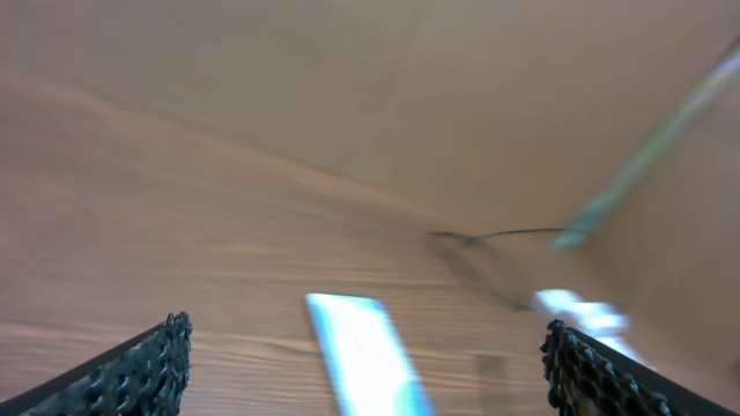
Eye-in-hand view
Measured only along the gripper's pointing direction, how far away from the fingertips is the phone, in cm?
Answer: 16.1 cm.
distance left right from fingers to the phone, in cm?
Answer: Right: 0.5 cm.
